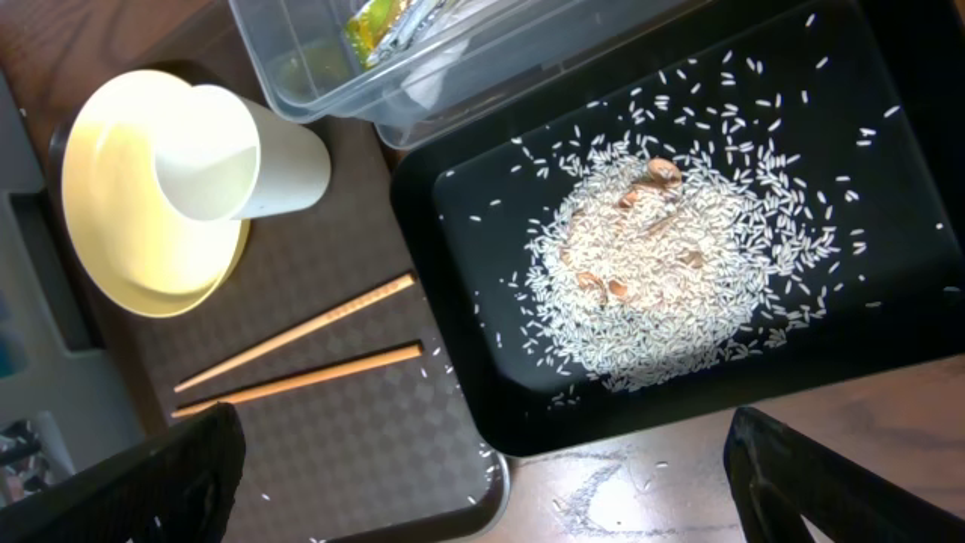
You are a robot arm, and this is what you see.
**A card covers exactly one half of the image, right or left. Which half must it be if the cup is hidden?**
left

**To slide the cup away from the centre of the photo, which side of it should I push, right or left?**
right

